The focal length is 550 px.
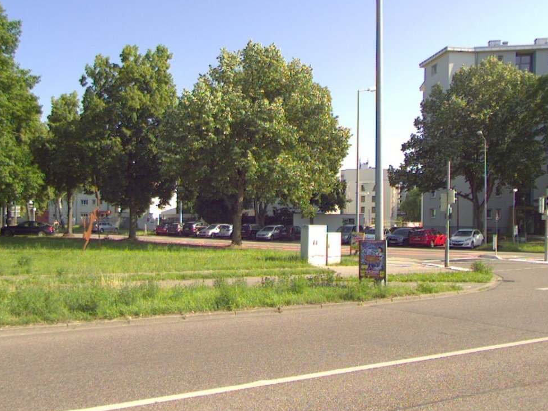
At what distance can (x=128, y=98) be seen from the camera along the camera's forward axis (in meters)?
36.4

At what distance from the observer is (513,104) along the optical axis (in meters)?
52.7

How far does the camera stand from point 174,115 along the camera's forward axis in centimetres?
2832

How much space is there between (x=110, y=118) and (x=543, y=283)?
29.0 m

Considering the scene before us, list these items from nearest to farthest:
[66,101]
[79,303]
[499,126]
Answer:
1. [79,303]
2. [66,101]
3. [499,126]

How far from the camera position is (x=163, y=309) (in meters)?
9.05

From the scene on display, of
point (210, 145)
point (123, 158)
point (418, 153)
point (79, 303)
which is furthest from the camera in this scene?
point (418, 153)

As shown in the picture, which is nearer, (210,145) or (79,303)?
(79,303)

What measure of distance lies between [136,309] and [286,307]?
2.95m

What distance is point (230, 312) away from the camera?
952cm

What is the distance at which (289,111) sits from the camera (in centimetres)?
3265

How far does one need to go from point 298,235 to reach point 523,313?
13926 mm

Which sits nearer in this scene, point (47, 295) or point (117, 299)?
point (47, 295)

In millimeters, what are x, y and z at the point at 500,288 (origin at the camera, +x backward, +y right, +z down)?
(-14259, 5546, 1979)

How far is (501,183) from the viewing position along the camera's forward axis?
73.1 meters

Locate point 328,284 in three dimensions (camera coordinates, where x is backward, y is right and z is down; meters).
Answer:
(-12.68, 1.21, 1.71)

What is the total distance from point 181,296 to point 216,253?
1344cm

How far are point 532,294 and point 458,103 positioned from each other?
147 feet

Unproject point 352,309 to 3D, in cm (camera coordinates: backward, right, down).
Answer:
(-1040, 143, 185)

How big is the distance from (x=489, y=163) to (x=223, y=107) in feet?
110

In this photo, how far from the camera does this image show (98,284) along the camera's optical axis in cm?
1065

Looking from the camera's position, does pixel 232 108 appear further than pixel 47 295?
Yes

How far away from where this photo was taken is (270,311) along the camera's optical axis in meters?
9.99
